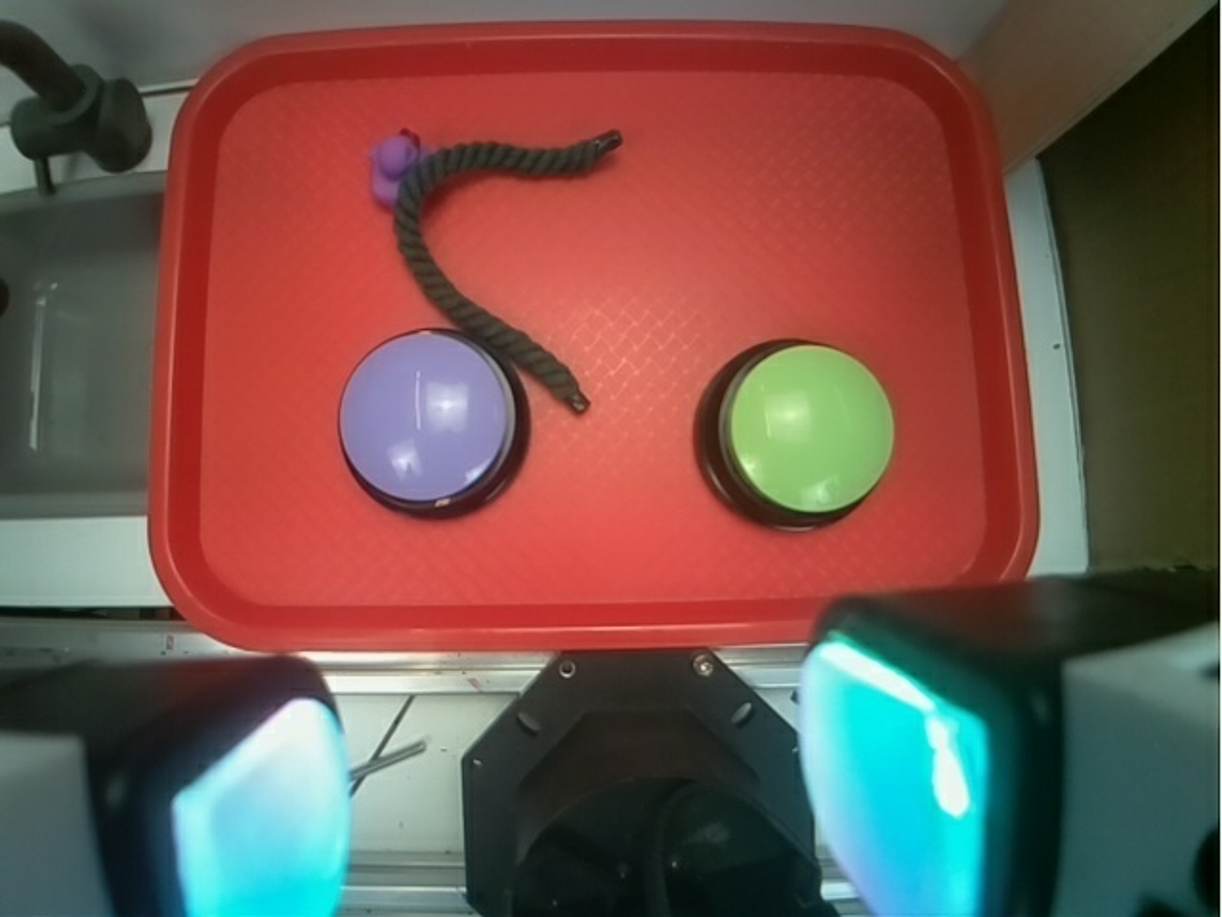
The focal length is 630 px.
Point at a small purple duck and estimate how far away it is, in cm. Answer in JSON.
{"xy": [396, 159], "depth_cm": 28.8}
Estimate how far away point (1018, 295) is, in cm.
28.8
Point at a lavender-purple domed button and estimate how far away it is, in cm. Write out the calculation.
Position in the image: (432, 411)
Endpoints: (430, 331), (430, 514)
Span in the image = 514 - 331 = 183 px
Physical span ≈ 7.8 cm
Depth = focal length × physical span / span in the image = 630 × 7.8 / 183 = 26.9 cm
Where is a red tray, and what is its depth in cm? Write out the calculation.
Position in the image: (631, 574)
Endpoints: (159, 338), (1020, 338)
Span in the image = 1020 - 159 = 861 px
Physical span ≈ 40.0 cm
Depth = focal length × physical span / span in the image = 630 × 40.0 / 861 = 29.3 cm
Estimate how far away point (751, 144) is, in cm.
30.4
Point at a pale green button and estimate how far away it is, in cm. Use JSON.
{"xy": [810, 423], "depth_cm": 25.5}
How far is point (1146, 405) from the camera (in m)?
0.267
